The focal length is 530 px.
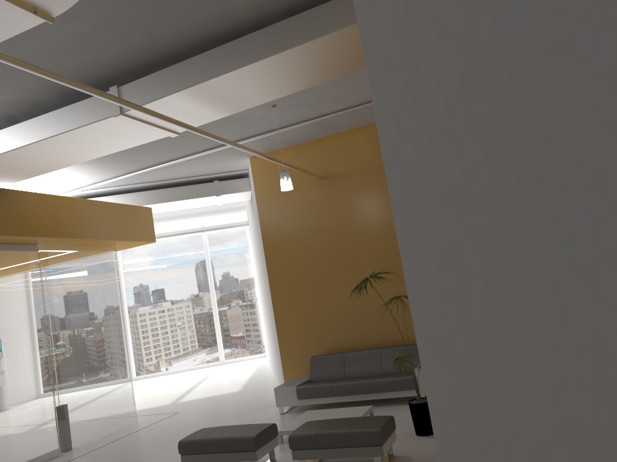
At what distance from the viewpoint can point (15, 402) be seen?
766cm

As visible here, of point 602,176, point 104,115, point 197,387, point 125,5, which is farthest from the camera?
point 197,387

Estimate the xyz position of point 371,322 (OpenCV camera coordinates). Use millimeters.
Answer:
(1063, 1551, 9017)

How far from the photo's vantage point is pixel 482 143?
1.15 m

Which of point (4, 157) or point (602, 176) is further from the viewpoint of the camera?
point (4, 157)

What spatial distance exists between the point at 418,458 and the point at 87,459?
4.90m

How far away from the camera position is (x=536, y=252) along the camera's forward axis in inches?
39.5

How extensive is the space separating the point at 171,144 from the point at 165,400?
6184 mm

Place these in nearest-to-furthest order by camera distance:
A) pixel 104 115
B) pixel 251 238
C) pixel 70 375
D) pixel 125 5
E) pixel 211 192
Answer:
pixel 125 5, pixel 104 115, pixel 70 375, pixel 211 192, pixel 251 238

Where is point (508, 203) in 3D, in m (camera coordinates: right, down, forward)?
(0.40, -0.06, 1.07)

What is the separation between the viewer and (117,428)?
9.29 m

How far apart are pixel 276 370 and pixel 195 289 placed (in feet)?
20.9

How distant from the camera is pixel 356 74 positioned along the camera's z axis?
695 cm

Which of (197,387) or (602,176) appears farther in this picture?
(197,387)

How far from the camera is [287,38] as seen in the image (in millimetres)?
4958

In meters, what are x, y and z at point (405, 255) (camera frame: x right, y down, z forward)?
(0.32, 0.08, 1.77)

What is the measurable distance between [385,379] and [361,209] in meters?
2.91

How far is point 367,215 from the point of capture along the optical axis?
9128 millimetres

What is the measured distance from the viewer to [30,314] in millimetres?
8169

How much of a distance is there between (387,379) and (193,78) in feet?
16.4

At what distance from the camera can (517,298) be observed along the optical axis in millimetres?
1097

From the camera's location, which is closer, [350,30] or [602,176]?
[602,176]

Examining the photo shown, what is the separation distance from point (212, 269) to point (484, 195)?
16.9 meters
